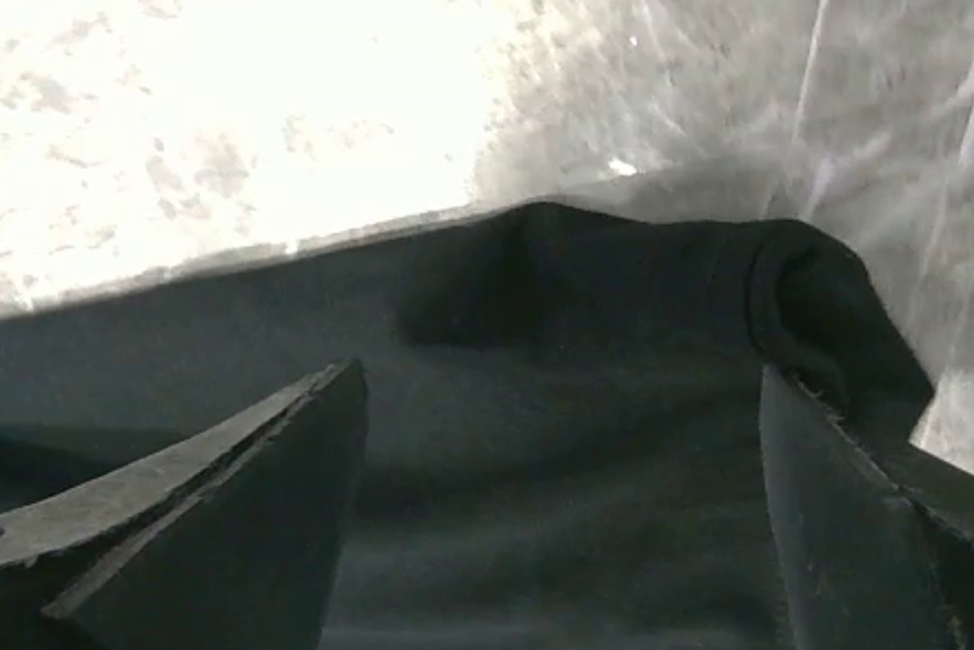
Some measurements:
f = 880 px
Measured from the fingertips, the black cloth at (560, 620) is 7.4 centimeters away.
